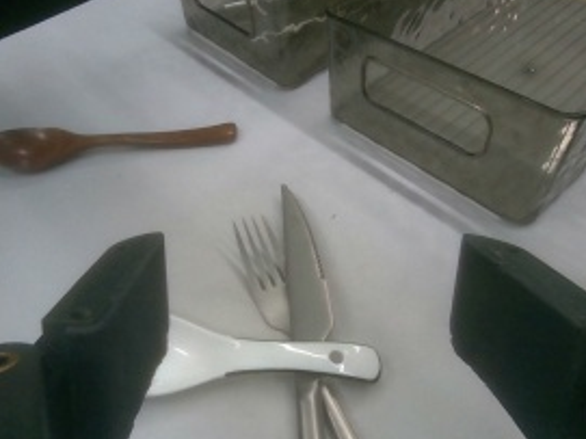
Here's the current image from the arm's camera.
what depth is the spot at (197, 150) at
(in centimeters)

32.6 cm from the camera.

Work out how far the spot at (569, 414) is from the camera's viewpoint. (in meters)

The depth is 0.071 m.

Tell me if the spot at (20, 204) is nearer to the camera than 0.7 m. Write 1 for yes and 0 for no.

1

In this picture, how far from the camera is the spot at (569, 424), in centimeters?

The camera is 7.1 cm from the spot at (569, 424).

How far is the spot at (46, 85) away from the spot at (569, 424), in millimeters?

436 mm

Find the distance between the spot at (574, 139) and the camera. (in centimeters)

It's about 21.5 cm away.

